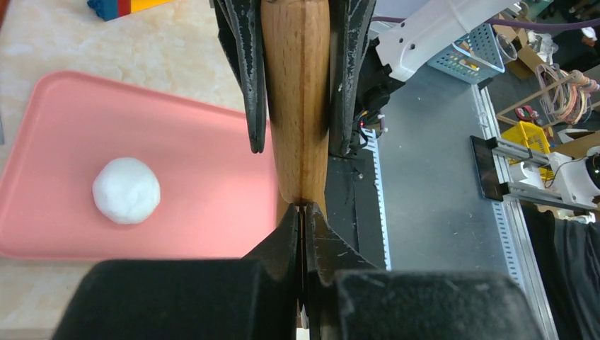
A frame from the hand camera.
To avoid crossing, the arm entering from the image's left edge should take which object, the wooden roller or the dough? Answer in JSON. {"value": "the dough"}
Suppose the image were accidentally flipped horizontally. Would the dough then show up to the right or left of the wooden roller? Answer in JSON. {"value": "right"}
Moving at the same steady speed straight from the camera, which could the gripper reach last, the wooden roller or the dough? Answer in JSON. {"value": "the dough"}
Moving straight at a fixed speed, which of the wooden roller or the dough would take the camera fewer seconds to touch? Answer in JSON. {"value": "the wooden roller"}
